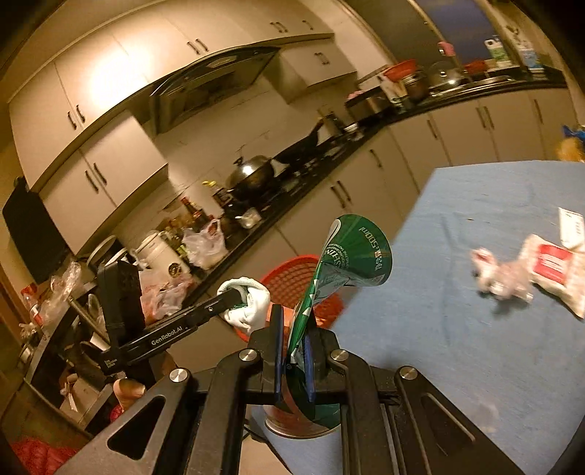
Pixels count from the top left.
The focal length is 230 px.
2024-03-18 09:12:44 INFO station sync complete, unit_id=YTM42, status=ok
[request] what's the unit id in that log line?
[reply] YTM42
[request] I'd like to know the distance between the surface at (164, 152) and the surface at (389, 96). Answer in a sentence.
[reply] The real-world distance between the surface at (164, 152) and the surface at (389, 96) is approximately 1618 mm.
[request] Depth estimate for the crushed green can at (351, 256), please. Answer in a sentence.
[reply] The crushed green can at (351, 256) sits 122 mm from the camera.
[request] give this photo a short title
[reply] robot grippers tidying a kitchen
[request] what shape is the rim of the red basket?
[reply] its rim is round.
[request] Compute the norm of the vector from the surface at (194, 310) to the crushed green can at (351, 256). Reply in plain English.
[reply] Straight-line distance, the surface at (194, 310) to the crushed green can at (351, 256): 159 mm.
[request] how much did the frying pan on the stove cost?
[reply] i can't tell what it cost from a photo.
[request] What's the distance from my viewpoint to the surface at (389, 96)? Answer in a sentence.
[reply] In this image, the depth of the surface at (389, 96) is roughly 1248 mm.
